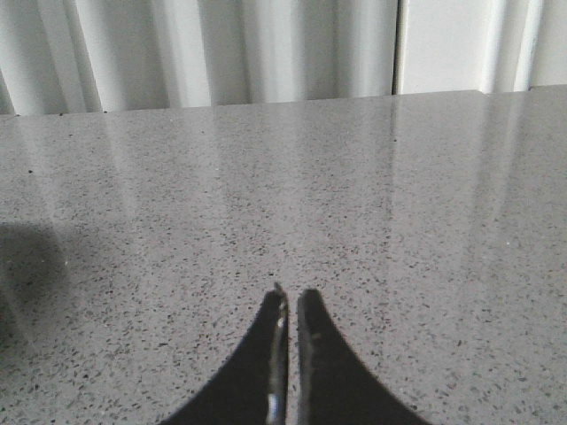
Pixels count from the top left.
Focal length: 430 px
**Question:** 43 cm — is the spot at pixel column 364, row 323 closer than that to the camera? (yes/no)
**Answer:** Yes

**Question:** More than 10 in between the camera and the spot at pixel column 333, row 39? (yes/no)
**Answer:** Yes

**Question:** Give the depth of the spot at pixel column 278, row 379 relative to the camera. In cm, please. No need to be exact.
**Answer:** The depth is 8 cm.

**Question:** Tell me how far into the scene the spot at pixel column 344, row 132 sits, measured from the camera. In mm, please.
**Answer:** About 505 mm.

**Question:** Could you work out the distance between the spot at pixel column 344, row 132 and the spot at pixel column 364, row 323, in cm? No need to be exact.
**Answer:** That's roughly 32 cm.

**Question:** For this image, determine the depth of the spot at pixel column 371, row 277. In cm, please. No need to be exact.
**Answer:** Roughly 26 cm.

